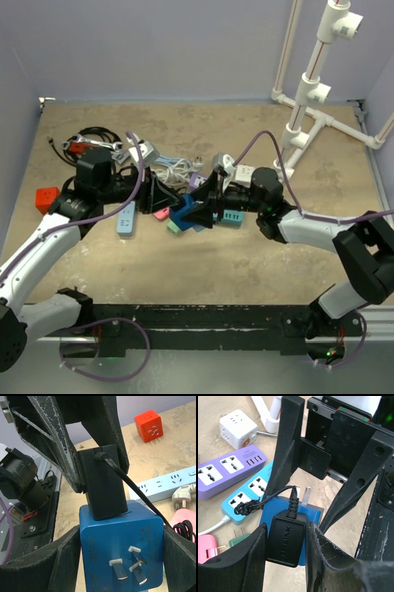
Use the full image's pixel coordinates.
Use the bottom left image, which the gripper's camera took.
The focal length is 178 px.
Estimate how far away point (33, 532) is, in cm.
40.4
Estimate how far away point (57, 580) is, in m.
0.083
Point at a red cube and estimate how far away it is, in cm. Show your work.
Pixel: (149, 425)
Endpoints: (143, 412), (155, 439)
Apparent size = sqrt((155 - 143)^2 + (439 - 412)^2) = 30 px
Physical size: about 8.1 cm
Depth = focal length * physical size / apparent size = 178 * 8.1 / 30 = 48.1 cm
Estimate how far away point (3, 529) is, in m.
0.448
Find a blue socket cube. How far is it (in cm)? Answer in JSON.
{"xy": [122, 539], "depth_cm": 11.9}
